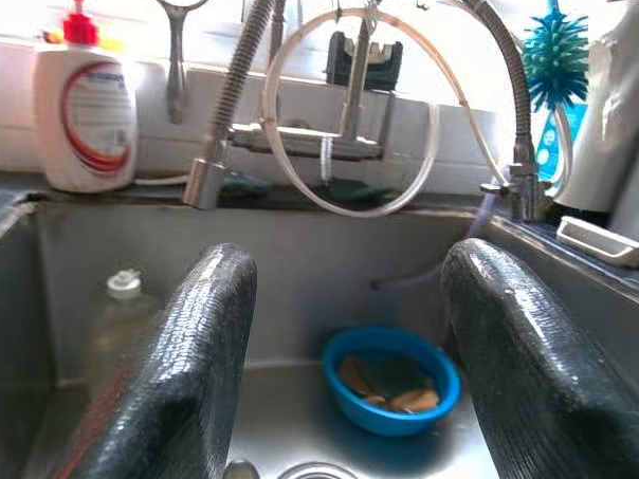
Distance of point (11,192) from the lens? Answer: 38.7 cm.
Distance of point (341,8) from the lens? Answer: 43.3 cm.
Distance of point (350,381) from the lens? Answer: 51.4 cm.
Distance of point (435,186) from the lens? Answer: 59.1 cm.
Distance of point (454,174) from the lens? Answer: 58.8 cm.
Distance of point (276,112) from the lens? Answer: 44.0 cm.
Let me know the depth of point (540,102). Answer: 38.8 cm.
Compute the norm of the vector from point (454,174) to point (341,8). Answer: 27.1 cm.
